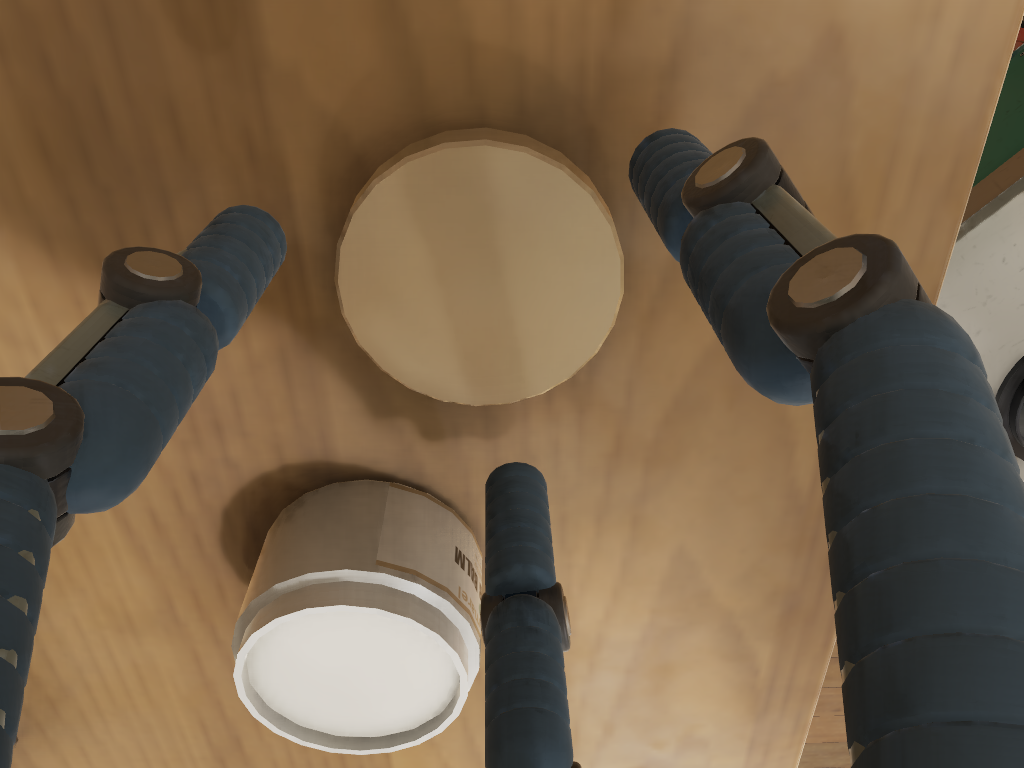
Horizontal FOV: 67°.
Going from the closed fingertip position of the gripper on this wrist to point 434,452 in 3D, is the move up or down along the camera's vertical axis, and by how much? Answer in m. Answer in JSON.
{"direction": "down", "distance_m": 0.031}

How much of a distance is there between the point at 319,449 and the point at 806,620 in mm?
174

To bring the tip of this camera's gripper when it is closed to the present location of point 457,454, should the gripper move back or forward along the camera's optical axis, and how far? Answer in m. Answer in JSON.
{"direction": "forward", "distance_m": 0.059}

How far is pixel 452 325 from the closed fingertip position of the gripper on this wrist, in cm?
2.5

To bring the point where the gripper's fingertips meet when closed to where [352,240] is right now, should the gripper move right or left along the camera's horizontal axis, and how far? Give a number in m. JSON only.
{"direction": "left", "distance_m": 0.029}

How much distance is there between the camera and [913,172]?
0.18m

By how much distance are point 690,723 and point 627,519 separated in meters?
0.11

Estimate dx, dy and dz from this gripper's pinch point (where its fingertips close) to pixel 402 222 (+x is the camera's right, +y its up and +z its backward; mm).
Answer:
(-17, 25, -9)

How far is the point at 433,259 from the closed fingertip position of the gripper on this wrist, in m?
0.03

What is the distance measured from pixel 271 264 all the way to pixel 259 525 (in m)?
0.11

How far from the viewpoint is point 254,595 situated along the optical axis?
204 millimetres

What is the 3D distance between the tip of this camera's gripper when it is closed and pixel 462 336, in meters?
0.03

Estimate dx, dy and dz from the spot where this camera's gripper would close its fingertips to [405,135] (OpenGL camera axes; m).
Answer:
(-0.017, 0.046, -0.011)

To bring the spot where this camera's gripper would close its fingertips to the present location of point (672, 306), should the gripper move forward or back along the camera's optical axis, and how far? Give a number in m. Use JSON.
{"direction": "forward", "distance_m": 0.035}

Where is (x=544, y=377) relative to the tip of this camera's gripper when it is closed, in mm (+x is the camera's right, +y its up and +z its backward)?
(16, -9, -32)

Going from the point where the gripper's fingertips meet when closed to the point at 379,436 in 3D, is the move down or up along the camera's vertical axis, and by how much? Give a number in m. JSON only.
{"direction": "down", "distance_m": 0.026}

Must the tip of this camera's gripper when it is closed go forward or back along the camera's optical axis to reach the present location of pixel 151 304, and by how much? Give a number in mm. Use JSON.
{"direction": "back", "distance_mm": 47}

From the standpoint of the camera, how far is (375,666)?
0.21 metres

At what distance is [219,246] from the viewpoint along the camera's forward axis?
141mm

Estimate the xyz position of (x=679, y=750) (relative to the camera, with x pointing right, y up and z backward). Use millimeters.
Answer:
(66, -144, -306)
